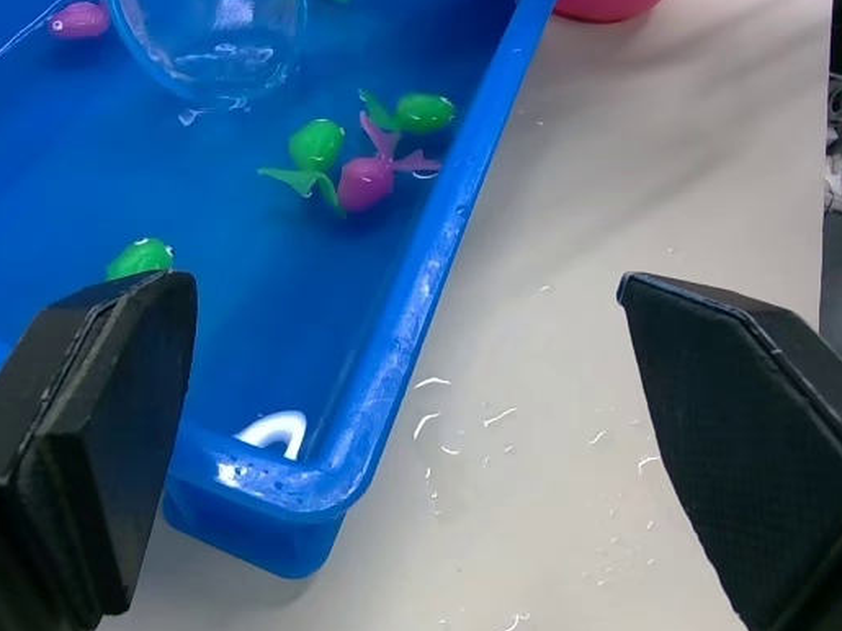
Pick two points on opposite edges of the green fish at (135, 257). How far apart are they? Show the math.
Actual size ≈ 1.8 cm
Edge pixels: (113, 262), (172, 250)
Size in pixels = √((172 - 113)² + (262 - 250)²) = 60 px
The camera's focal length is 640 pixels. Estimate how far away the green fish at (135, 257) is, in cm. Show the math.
Depth = focal length · actual size / size in pixels = 640 · 1.8 / 60 = 19.2 cm
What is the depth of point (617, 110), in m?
0.307
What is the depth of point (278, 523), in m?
0.111
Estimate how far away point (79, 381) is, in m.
0.062
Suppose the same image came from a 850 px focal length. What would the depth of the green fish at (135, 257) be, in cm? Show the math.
Depth = focal length · actual size / size in pixels = 850 · 1.8 / 60 = 25.5 cm
